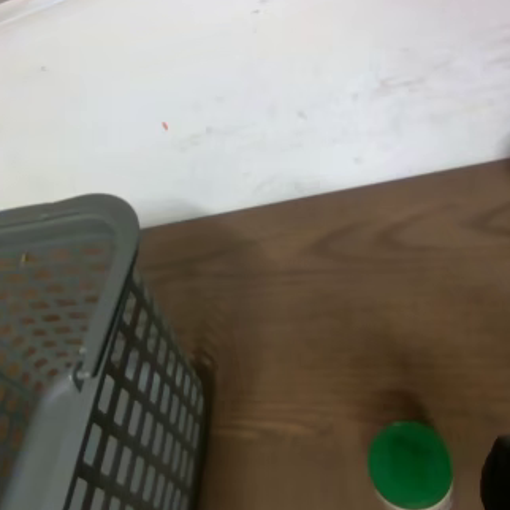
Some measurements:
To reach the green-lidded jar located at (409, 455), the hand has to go right.
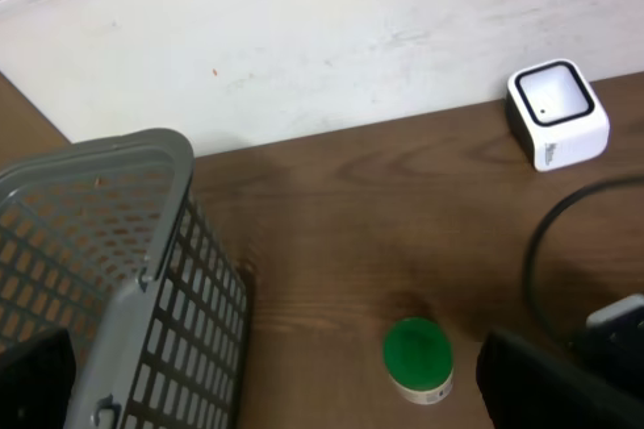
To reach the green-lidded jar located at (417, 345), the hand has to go right.
